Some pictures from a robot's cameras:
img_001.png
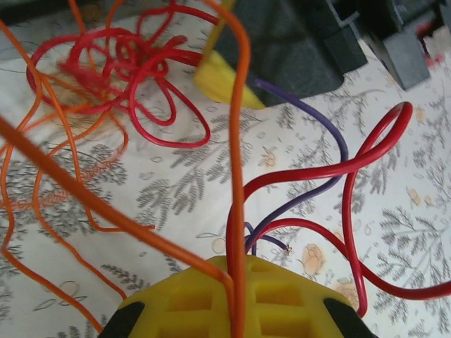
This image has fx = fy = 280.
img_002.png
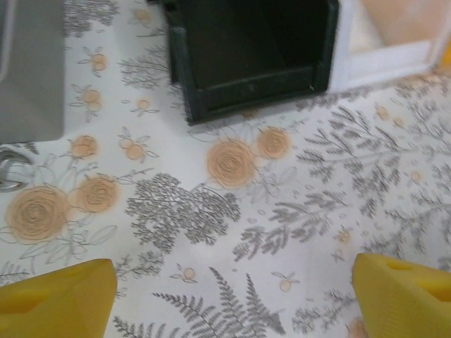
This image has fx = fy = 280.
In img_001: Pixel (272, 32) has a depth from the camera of 10.3 cm.
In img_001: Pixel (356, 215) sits 20.0 cm from the camera.
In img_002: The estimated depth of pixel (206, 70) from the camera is 24.5 cm.
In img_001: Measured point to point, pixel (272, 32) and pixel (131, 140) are 8.8 cm apart.
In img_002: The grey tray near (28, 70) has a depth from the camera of 16.0 cm.
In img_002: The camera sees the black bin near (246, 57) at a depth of 25.5 cm.
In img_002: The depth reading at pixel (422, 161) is 25.8 cm.
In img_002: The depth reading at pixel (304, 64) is 21.4 cm.
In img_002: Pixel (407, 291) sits 6.6 cm from the camera.
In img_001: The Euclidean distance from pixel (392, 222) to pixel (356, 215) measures 3.9 cm.
